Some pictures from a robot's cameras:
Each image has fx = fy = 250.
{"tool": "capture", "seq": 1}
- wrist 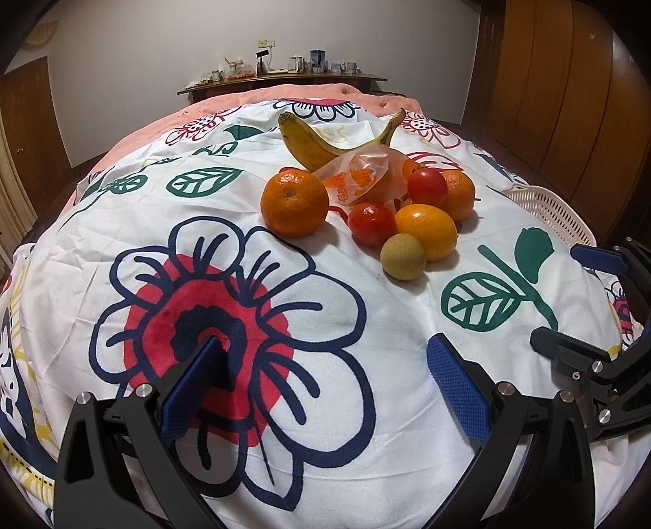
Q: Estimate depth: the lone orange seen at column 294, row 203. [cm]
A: 13.1 cm.
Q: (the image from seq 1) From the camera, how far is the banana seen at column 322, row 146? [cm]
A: 20.5 cm.
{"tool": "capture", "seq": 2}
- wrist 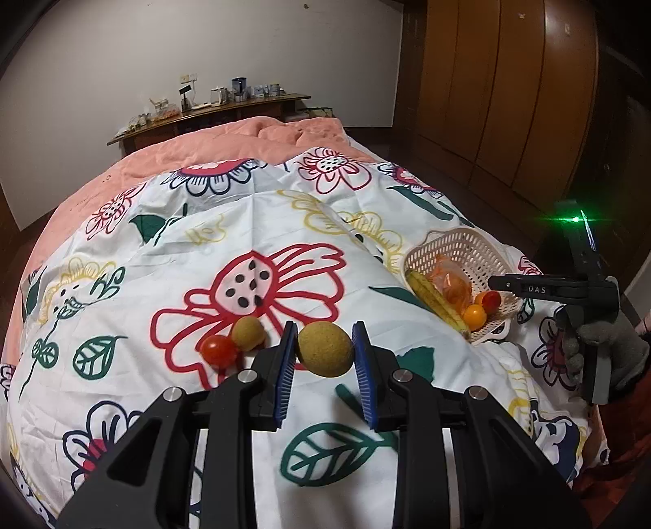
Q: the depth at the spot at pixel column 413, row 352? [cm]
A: 16.7 cm.
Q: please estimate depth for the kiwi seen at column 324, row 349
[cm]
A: 10.6 cm.
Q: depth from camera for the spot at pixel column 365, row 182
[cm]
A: 51.9 cm.
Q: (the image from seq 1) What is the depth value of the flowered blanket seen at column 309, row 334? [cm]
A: 10.4 cm.
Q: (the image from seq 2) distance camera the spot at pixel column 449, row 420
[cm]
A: 6.3 cm.
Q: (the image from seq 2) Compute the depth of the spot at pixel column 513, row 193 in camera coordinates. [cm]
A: 136.4 cm.
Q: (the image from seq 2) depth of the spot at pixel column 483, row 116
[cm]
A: 133.6 cm.
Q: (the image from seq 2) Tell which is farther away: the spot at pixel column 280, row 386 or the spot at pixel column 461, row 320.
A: The spot at pixel column 461, row 320.
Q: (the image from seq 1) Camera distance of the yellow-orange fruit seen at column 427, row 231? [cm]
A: 14.4 cm.
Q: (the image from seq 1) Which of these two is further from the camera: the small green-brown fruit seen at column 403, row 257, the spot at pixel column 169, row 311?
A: The small green-brown fruit seen at column 403, row 257.
